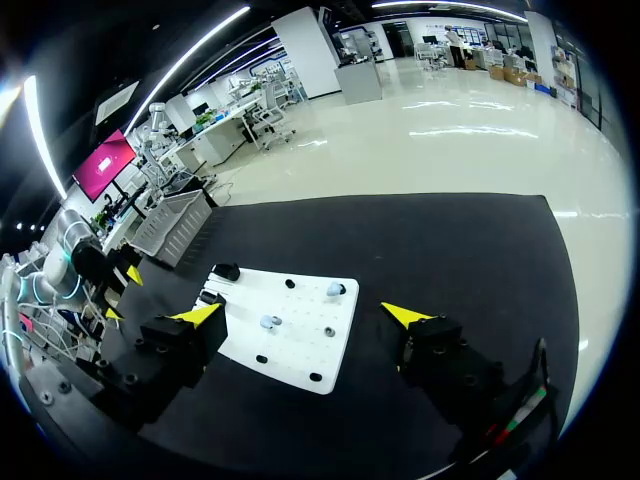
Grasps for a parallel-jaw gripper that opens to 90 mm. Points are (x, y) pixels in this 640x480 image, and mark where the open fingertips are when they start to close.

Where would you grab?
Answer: [[270, 344], [276, 305]]

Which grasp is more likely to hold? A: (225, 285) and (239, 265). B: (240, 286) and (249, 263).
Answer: A

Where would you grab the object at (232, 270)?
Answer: [[214, 276], [247, 267]]

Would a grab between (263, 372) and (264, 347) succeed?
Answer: Yes

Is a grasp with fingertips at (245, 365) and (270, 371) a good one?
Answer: No

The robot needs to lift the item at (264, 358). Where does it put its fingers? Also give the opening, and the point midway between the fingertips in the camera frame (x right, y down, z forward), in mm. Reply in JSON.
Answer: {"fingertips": [[260, 370], [266, 349]], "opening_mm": 32, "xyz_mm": [-60, 170, 245]}

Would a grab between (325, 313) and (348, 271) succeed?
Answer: Yes

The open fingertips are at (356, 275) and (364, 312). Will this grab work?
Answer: No

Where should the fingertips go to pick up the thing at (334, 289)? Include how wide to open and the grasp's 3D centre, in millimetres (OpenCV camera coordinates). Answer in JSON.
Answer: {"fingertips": [[335, 275], [338, 312]], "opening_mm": 56, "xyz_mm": [38, 79, 272]}

